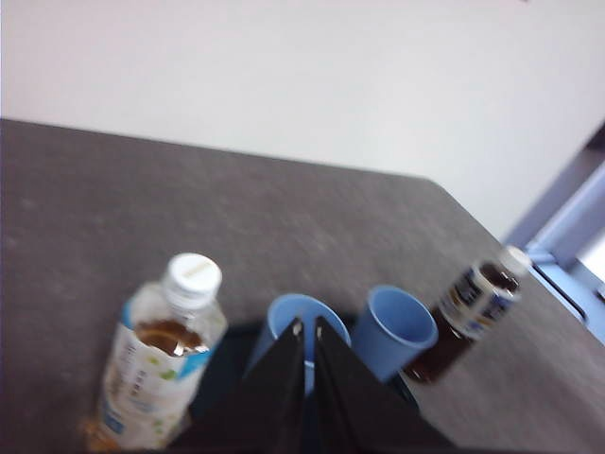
* **the bottle at (486, 290) lateral side relative to the gripper:** right
* **the bottle at (486, 290) axial distance ahead of gripper:** 325 mm
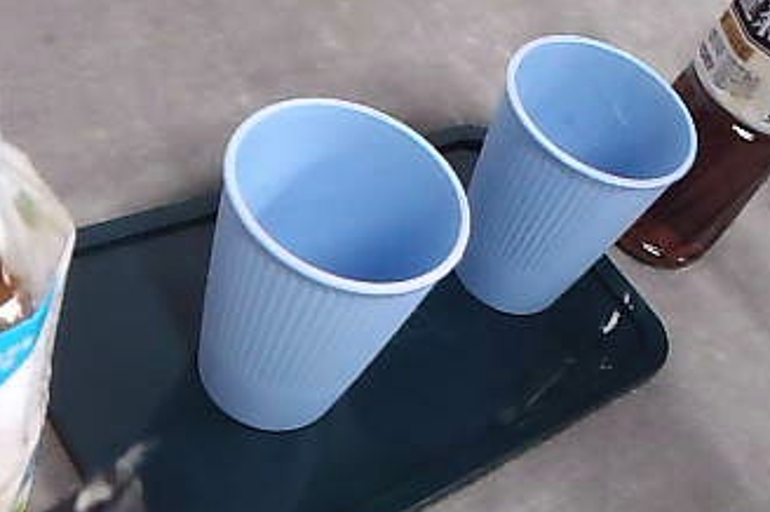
* **the dark tray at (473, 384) axial distance ahead of gripper:** 299 mm
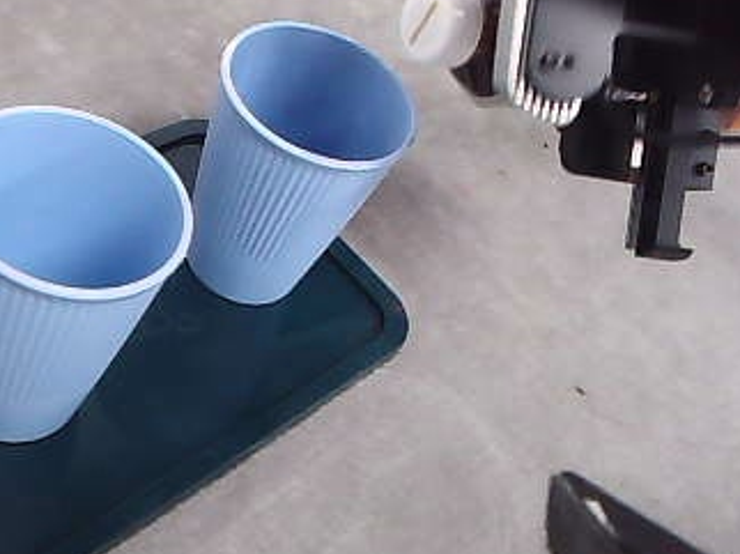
* **the dark tray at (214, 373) axial distance ahead of gripper:** 298 mm
